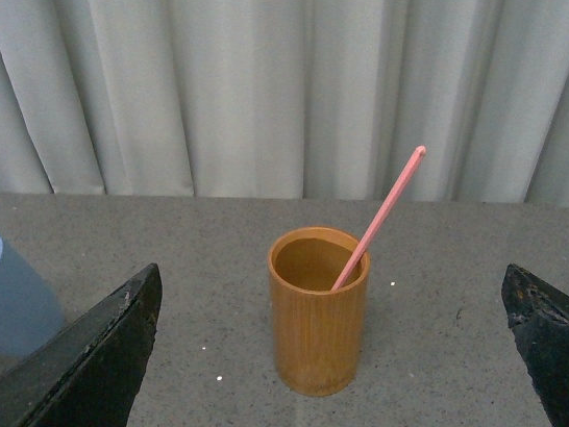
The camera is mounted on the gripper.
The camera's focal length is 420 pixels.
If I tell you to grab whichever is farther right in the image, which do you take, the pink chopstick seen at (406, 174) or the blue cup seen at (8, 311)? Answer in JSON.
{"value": "the pink chopstick"}
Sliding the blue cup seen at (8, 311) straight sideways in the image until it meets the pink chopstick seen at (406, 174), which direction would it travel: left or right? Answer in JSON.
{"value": "right"}
